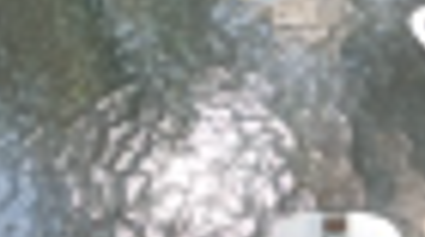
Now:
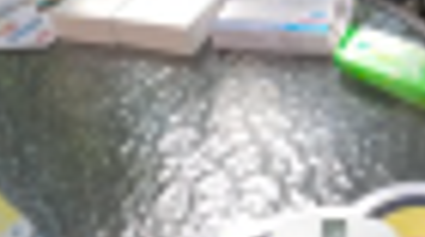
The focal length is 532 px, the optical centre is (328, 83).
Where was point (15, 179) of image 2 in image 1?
out of view
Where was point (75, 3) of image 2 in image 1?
out of view
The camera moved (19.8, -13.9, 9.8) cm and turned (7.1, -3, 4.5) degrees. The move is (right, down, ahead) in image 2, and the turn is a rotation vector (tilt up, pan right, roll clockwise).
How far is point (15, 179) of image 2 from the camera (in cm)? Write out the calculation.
In image 1: out of view, so can't triangulate
Estimated depth ≈ 31.2 cm
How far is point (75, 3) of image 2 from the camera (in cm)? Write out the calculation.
In image 1: out of view, so can't triangulate
Estimated depth ≈ 43.6 cm
